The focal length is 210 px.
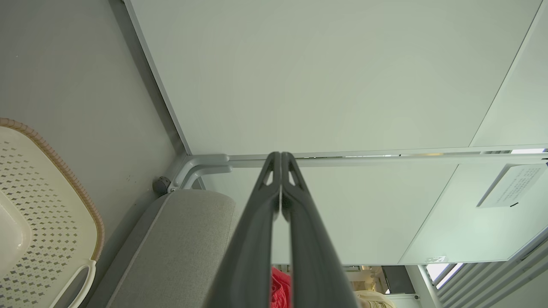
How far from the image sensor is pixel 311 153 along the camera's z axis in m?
0.871

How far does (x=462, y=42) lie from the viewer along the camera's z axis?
0.580m

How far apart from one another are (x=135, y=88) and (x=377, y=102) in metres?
0.820

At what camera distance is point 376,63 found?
0.637m

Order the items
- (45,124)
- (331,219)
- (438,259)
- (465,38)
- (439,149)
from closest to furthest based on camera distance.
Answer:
(45,124)
(465,38)
(439,149)
(331,219)
(438,259)

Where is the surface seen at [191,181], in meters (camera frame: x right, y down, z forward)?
(-0.356, 0.151, 0.900)

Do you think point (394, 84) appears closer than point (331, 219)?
Yes

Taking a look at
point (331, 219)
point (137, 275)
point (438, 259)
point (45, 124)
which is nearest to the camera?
point (45, 124)

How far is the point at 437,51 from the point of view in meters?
0.603

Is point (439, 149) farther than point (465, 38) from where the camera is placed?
Yes

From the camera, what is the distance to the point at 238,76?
689 millimetres

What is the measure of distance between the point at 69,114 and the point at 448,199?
1.518 meters

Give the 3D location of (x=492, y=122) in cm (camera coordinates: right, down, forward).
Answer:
(80.7, -8.4, 73.6)

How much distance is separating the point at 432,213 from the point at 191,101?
4.307 feet

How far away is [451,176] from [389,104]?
1.781 feet

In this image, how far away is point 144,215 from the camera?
64.2 centimetres

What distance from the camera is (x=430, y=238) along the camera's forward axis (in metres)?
1.256

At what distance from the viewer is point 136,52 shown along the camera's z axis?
69.6 centimetres

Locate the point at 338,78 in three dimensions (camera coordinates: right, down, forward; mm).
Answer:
(209, -217, 675)

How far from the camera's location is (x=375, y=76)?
0.662 m

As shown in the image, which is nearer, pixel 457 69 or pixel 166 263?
pixel 166 263

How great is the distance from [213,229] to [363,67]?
658 mm

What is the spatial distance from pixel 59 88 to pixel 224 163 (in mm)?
569
